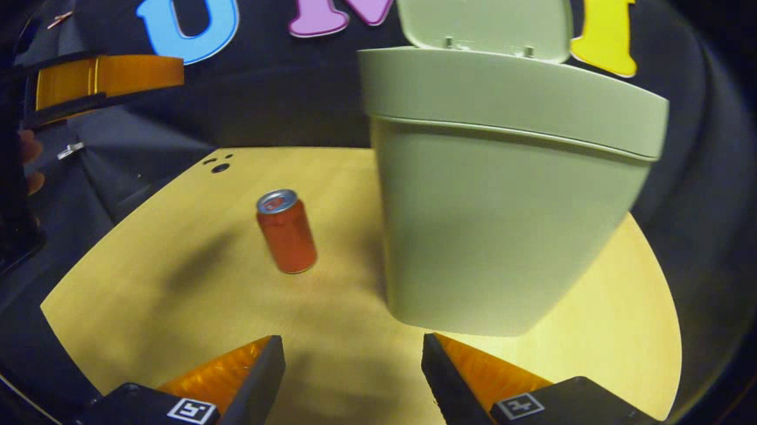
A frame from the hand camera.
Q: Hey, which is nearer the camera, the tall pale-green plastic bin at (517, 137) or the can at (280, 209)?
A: The tall pale-green plastic bin
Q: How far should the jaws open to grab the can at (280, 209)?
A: 5.7 centimetres
